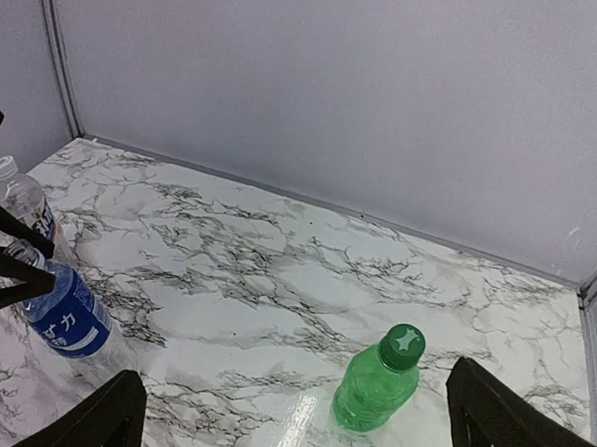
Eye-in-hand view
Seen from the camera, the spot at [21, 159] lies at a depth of 63.1cm.
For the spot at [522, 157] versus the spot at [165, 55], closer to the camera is the spot at [522, 157].
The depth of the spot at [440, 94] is 41.7cm.
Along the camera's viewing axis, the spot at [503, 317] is 42.4cm out.
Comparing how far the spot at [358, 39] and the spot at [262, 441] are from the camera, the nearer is the spot at [262, 441].
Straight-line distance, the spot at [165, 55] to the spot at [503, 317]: 68.7cm.
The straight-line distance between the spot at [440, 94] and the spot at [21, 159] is 87.0cm.
